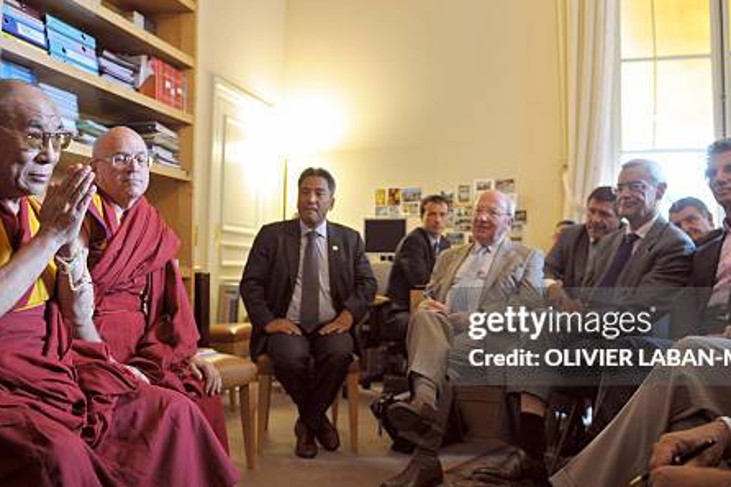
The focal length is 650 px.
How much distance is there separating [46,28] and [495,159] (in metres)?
3.39

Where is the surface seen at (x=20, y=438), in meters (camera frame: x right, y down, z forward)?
(-0.71, 0.40, 1.34)

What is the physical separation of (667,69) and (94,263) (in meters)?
4.49

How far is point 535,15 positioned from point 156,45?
10.1 feet

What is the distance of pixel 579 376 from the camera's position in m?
2.50

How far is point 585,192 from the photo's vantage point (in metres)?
4.77

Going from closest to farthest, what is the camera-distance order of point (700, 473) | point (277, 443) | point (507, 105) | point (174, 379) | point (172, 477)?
point (700, 473) → point (172, 477) → point (174, 379) → point (277, 443) → point (507, 105)

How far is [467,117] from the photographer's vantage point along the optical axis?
5.16 metres

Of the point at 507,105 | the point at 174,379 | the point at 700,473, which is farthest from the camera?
the point at 507,105

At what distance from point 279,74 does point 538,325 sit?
11.7 ft

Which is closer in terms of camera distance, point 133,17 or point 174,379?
point 174,379

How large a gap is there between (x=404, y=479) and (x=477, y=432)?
397 millimetres

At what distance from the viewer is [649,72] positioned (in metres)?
4.97

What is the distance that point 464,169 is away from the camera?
5138 millimetres

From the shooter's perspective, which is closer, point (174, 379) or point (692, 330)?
point (174, 379)

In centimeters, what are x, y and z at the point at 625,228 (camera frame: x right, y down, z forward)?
(120, -7, 299)

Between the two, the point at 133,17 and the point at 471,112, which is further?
the point at 471,112

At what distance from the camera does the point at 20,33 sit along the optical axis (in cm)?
248

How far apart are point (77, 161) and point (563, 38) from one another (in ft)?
12.0

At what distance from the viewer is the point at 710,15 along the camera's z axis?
488cm

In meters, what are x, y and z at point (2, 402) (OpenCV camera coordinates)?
(-0.78, 0.34, 1.38)

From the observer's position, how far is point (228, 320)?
14.7 ft

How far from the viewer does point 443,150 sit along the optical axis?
521 cm
